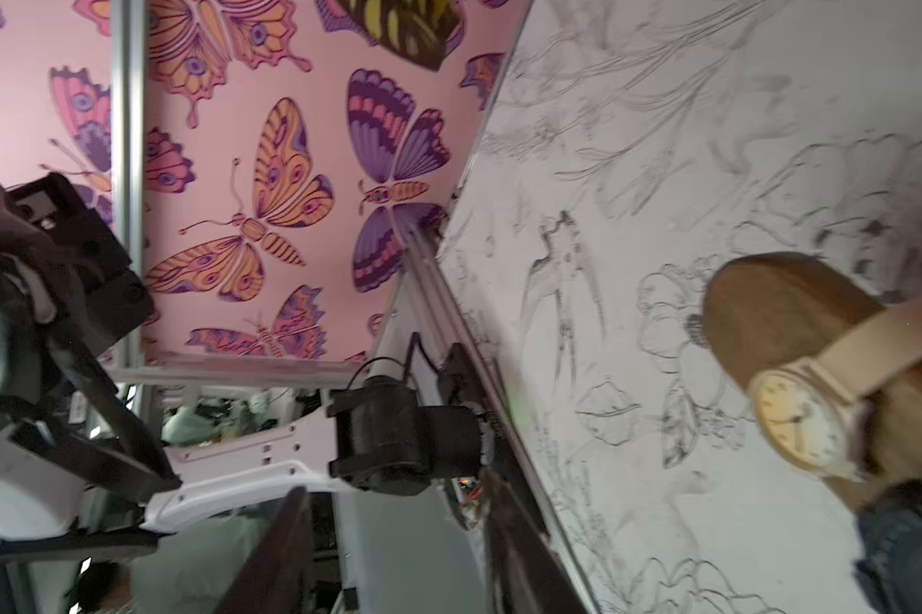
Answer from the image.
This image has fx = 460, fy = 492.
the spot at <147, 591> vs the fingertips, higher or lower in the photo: lower
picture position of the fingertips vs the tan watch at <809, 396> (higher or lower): lower
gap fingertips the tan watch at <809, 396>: 139 millimetres
